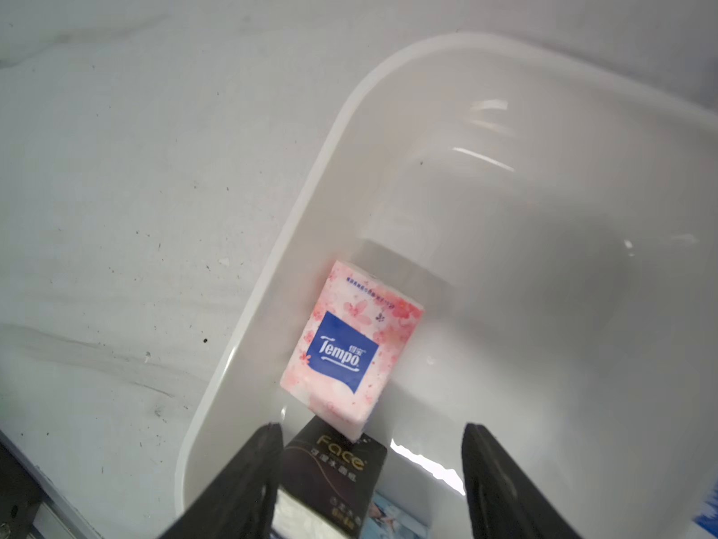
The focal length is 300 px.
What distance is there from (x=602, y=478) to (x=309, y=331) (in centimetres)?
16.8

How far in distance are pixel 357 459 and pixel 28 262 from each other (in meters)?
0.320

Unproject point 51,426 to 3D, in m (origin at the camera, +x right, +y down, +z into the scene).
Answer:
(-0.250, 0.120, 0.257)

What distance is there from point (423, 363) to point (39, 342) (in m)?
0.317

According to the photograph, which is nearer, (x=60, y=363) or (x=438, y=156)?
(x=438, y=156)

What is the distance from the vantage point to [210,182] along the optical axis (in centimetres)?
22.2

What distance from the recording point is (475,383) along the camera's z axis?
0.550ft

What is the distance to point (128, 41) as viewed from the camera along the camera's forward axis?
0.250 m

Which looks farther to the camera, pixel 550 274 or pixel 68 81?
pixel 68 81

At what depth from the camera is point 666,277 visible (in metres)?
0.143

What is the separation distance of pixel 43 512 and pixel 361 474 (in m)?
0.297

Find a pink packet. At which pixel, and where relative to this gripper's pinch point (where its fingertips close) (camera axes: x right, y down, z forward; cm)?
(351,344), offset (-0.9, -1.4, 6.2)

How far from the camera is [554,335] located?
0.157 metres

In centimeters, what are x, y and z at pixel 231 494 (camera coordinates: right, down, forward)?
(-2.8, 4.6, 6.8)

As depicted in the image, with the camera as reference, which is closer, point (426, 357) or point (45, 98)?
point (426, 357)

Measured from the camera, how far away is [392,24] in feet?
0.613

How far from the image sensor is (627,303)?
0.148m

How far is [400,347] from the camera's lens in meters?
0.150
